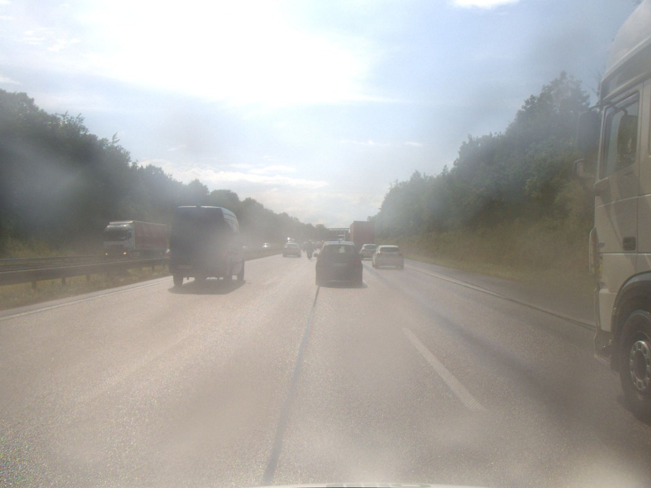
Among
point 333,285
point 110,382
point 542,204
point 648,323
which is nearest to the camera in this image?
point 648,323

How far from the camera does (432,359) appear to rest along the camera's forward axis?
342 inches

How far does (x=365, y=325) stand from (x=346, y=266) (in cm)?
1142

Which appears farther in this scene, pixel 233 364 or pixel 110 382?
pixel 233 364

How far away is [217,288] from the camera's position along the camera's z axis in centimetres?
2143

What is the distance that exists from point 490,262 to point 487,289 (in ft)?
82.2

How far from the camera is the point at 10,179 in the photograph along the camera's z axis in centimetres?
7202

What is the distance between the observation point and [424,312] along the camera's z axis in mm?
14810

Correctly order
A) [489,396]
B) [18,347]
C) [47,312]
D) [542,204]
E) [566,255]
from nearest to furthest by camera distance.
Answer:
[489,396]
[18,347]
[47,312]
[566,255]
[542,204]

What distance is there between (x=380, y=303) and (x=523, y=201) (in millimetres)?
42063

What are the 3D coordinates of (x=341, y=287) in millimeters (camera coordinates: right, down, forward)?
(569, 1442, 22952)

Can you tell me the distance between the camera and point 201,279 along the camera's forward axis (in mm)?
22273

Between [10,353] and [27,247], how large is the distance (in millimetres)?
68232

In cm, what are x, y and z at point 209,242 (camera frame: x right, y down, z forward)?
(-372, -5, 2116)

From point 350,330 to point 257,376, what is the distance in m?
4.35

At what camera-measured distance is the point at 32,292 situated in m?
16.8

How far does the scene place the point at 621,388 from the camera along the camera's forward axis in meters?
6.94

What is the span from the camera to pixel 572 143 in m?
50.6

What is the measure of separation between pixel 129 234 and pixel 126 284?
49681mm

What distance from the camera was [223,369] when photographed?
796 centimetres

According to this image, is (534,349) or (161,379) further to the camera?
(534,349)

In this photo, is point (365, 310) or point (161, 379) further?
point (365, 310)

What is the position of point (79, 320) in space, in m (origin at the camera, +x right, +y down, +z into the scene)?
(-4.78, 1.43, 12.94)
